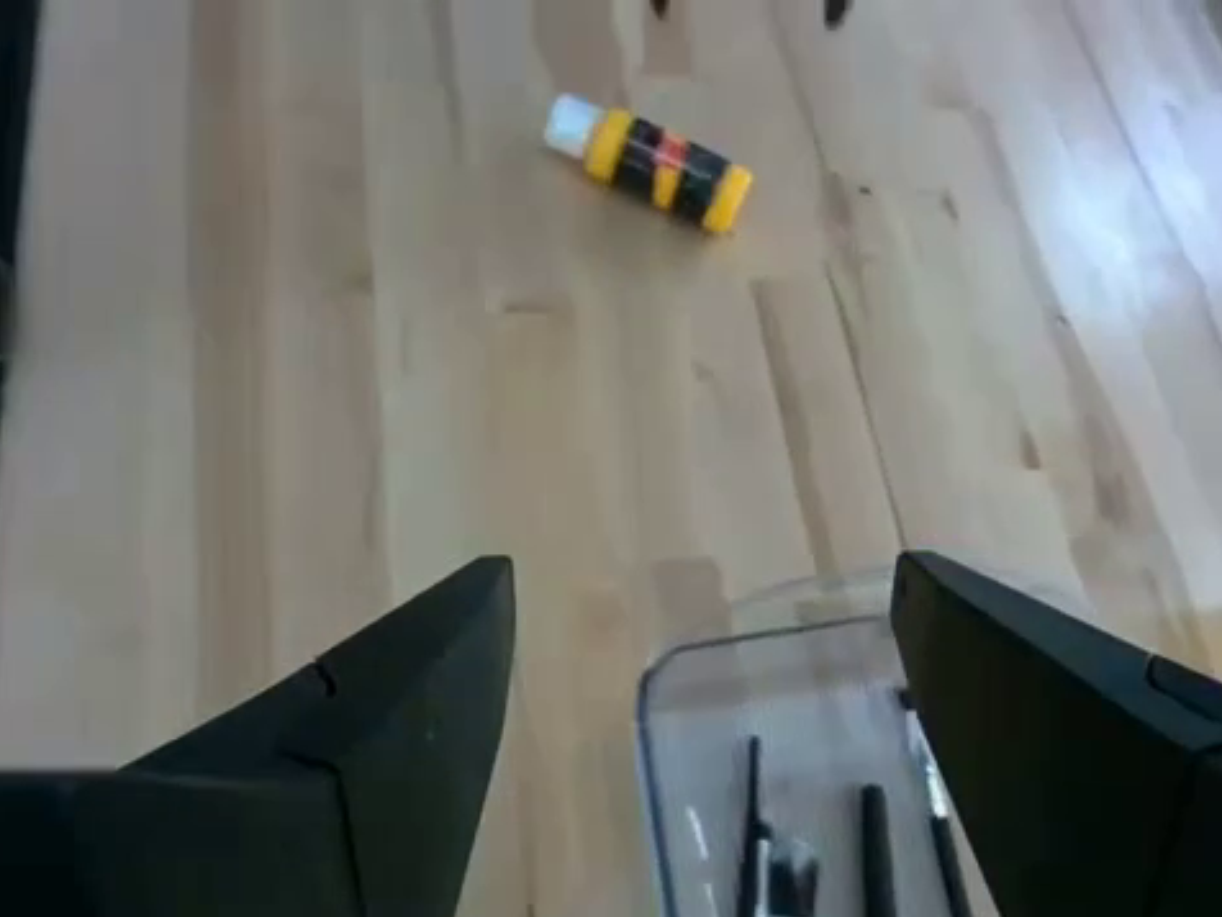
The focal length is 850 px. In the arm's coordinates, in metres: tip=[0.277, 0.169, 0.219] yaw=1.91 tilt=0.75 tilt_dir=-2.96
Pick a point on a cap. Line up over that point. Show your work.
Cap: at (573, 116)
Going straight down, the gripper lands at: (589, 723)
Gap right in the image: about -0.017 m
Gap up in the image: about 0.270 m
Image right, in the arm's axes = (cos(yaw), sin(yaw)) = (cos(1.91), sin(1.91)) = (-0.333, 0.943)
Image up, in the arm's axes = (-sin(yaw), cos(yaw)) = (-0.943, -0.333)
Move = gap right * image right + gap up * image up = -0.017 * (-0.333, 0.943) + 0.270 * (-0.943, -0.333) = (-0.249, -0.106) m
New position = tip + move = (0.277, 0.169) + (-0.249, -0.106) = (0.028, 0.063) m
Distance to move = sqrt((-0.249)^2 + (-0.106)^2) = 0.271 m
Lined up before the move (within 0.02 m)? 0.271 >= 0.02, so no
